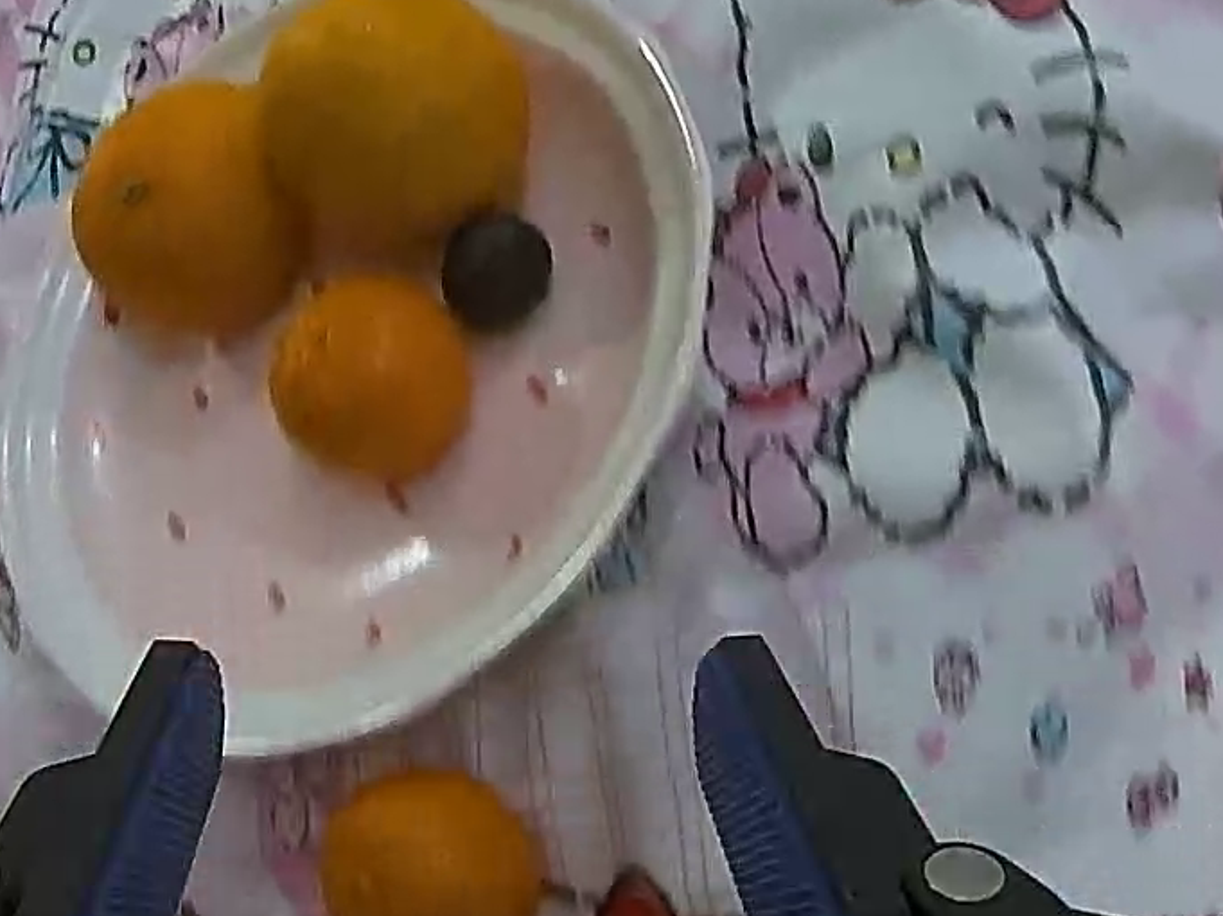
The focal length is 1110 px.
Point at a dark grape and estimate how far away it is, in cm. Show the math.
Location: (494, 270)
Opposite edges: (453, 312), (538, 227)
Span in the image = √((538 − 453)² + (312 − 227)²) = 120 px
Actual span ≈ 2.6 cm
Depth = focal length × actual span ÷ span in the image = 1110 × 2.6 ÷ 120 = 24.1 cm
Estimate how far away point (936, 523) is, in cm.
16.9
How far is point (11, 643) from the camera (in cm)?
29.0
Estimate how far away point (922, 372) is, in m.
0.180
